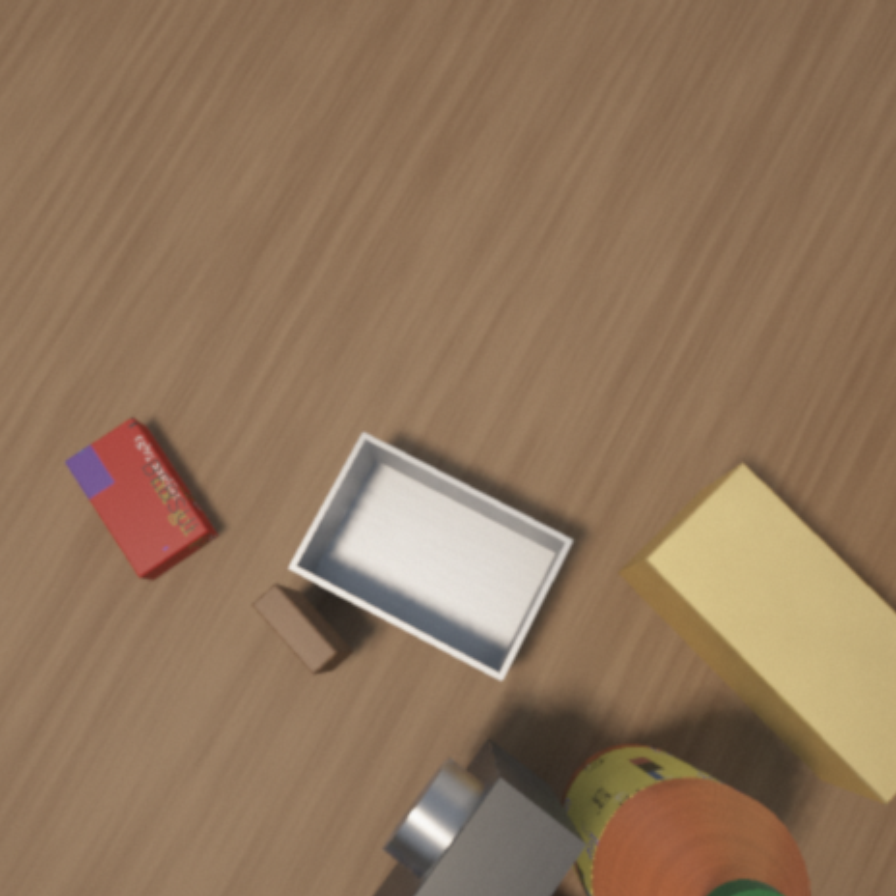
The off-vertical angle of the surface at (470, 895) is 90°.
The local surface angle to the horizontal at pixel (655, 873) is 64°.
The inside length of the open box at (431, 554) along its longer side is 9.5cm.
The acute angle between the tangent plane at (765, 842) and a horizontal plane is 64°.
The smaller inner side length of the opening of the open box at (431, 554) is 6.0cm.
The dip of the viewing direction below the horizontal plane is 79°.
